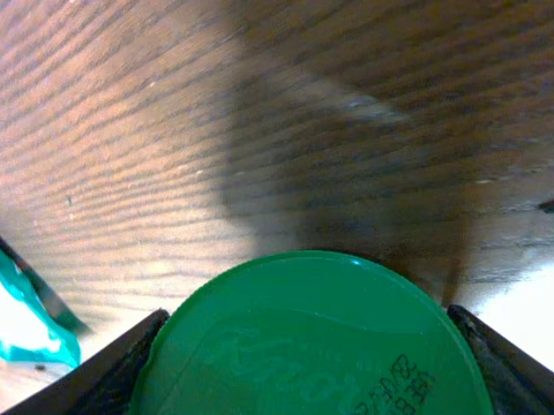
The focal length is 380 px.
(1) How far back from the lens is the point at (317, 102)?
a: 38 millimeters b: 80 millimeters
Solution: b
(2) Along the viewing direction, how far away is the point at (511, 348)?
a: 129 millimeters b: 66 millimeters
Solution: b
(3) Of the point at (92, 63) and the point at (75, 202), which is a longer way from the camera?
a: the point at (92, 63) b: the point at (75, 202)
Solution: b
